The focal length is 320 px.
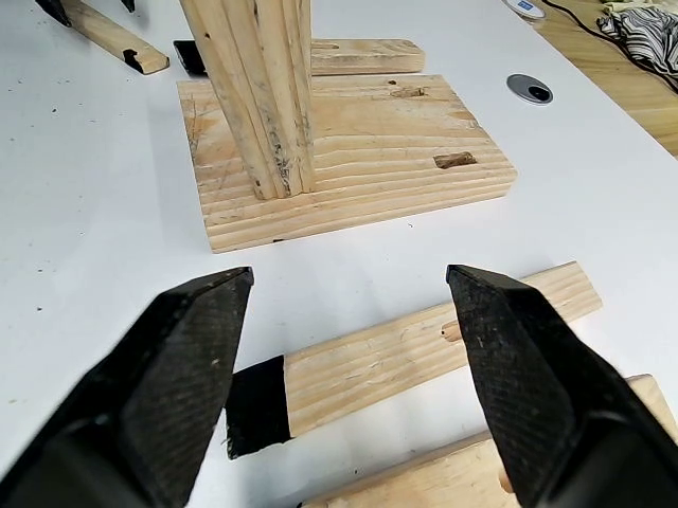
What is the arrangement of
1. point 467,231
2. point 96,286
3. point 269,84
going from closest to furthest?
point 269,84 < point 96,286 < point 467,231

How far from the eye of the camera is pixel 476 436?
0.548ft

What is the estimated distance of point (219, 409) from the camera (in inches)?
3.20

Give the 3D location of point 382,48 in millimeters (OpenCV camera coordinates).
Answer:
(39, -229, 340)

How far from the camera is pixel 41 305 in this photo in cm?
16.9

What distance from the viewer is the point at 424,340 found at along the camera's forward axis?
177mm

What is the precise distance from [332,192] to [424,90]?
0.520 ft

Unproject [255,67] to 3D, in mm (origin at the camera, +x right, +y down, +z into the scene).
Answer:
(-36, -79, 128)

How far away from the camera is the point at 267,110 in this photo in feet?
0.48

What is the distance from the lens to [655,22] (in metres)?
0.59

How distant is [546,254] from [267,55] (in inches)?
9.32

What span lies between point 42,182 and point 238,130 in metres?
0.15

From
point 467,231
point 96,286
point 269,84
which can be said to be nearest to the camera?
point 269,84

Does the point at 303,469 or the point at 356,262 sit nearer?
the point at 303,469

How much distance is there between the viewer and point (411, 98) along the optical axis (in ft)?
0.93

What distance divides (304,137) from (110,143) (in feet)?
0.54

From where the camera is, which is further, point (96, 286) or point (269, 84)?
point (96, 286)

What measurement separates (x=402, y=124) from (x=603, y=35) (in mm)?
613

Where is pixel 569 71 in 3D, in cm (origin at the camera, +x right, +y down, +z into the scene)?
(30.2, -26.1, 43.1)

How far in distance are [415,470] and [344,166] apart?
18.3 cm

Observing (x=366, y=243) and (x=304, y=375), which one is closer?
(x=304, y=375)

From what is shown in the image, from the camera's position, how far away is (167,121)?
0.25 m

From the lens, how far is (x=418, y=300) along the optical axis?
0.687 ft
